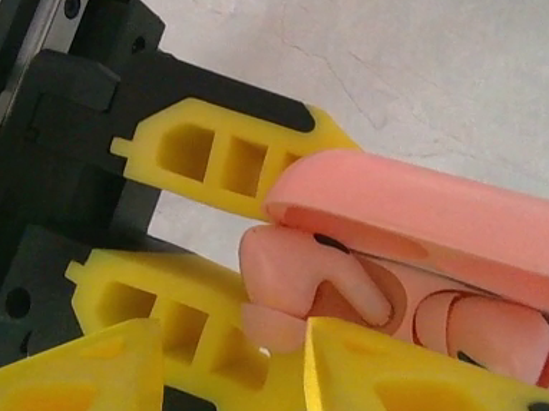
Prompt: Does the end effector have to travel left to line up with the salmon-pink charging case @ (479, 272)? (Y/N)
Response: N

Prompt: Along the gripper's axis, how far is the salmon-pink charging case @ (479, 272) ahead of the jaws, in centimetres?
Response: 0.6

